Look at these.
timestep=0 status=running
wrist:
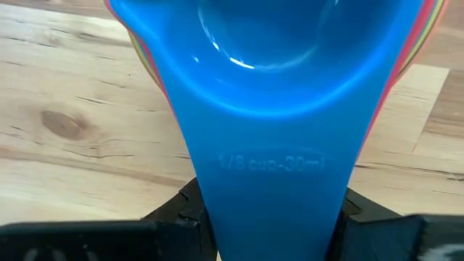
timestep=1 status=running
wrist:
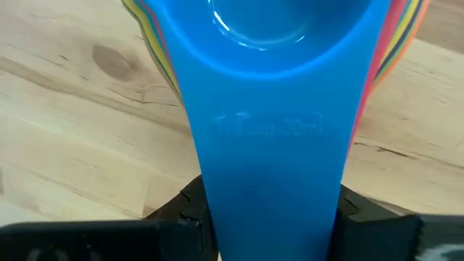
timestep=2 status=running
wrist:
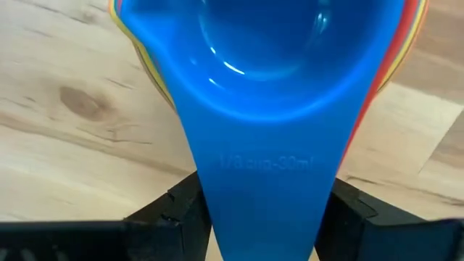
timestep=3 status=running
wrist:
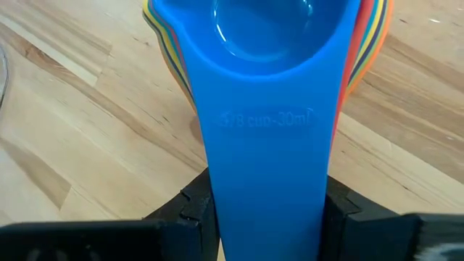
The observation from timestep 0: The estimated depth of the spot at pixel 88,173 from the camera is 6.2 in.
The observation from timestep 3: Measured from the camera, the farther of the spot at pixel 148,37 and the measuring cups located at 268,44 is the spot at pixel 148,37.
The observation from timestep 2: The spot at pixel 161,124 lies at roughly 5.6 in from the camera.
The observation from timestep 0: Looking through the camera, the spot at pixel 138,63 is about 5.0 in away.
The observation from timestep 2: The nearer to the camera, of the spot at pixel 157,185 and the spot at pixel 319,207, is the spot at pixel 319,207.
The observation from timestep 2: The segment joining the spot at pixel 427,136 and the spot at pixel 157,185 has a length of 6.5 in.
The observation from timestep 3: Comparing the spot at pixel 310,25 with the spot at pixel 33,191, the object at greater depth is the spot at pixel 33,191.
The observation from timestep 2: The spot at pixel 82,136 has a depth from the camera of 6.0 in.
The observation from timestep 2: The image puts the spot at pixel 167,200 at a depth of 2.6 in.
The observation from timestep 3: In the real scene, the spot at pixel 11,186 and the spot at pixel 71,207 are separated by 3.1 in, point to point.
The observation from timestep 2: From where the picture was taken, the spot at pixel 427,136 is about 5.0 in away.
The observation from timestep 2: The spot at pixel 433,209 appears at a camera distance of 5.7 in.
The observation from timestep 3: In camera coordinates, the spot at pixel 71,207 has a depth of 8.9 in.
